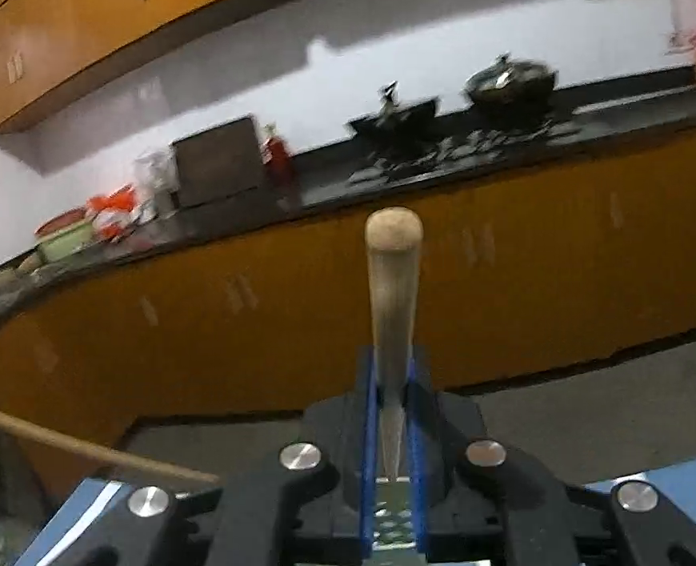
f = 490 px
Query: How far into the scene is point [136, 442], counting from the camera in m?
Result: 1.88
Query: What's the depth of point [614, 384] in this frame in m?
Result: 1.36
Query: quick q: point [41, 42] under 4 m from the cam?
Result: yes
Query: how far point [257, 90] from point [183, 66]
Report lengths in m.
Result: 0.37
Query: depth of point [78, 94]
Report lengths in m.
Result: 1.92
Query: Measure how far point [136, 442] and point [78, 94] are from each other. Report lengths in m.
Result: 1.57
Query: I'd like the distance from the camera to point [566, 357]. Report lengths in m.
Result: 1.45
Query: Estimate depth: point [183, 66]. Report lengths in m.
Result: 1.88
